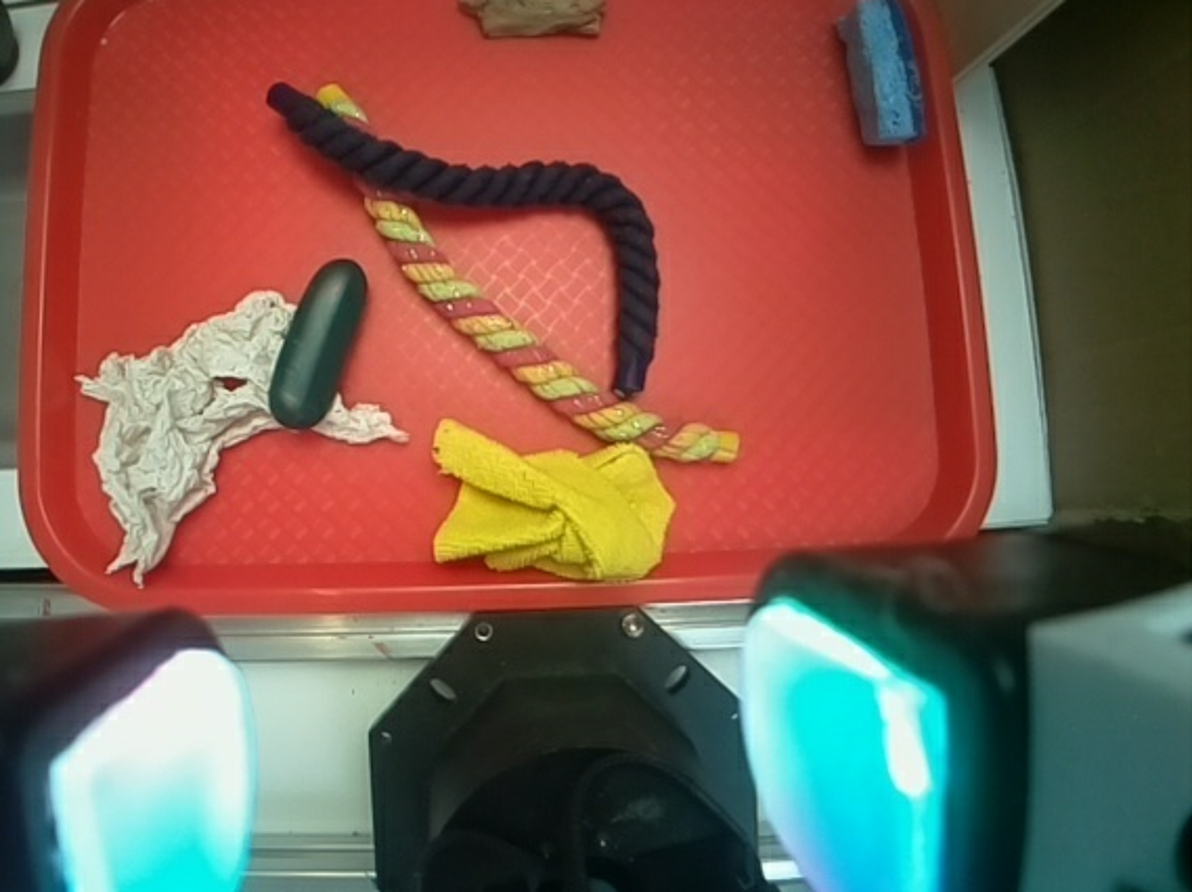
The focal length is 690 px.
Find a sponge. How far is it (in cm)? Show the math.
Position in the image: (880, 68)
Edges: (851, 77), (918, 63)
Span in the image = sqrt((918 - 851)^2 + (77 - 63)^2) = 68 px
Physical span: about 2.8 cm
Depth = focal length * physical span / span in the image = 690 * 2.8 / 68 = 28.4 cm
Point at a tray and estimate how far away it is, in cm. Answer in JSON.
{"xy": [788, 319], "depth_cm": 30.5}
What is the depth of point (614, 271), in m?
0.303
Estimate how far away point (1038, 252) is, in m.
0.308
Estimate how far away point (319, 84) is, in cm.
31.2
